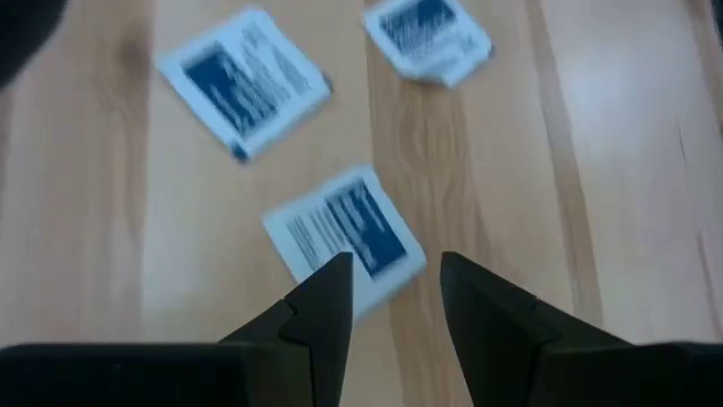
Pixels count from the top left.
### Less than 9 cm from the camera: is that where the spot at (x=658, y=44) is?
Nope.

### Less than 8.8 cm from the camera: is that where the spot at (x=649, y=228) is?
Nope.

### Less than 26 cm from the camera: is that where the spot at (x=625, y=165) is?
Yep.

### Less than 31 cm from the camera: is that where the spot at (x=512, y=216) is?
Yep.

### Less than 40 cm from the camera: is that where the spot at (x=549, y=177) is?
Yep.

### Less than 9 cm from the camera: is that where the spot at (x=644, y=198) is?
Nope.

